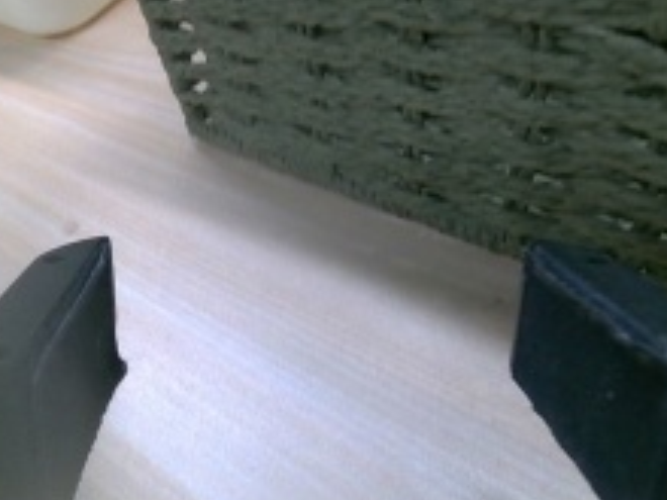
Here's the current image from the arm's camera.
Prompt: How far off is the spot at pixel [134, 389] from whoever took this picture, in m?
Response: Approx. 0.169 m.

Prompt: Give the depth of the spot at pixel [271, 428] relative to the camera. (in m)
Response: Approx. 0.158 m.

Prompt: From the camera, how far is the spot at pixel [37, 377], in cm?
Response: Approx. 6.7 cm.

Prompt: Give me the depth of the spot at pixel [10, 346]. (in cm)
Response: Approx. 6.8 cm.

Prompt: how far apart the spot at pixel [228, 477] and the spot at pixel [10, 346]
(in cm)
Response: Approx. 9.5 cm.

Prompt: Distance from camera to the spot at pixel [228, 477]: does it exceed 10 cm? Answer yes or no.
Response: Yes.

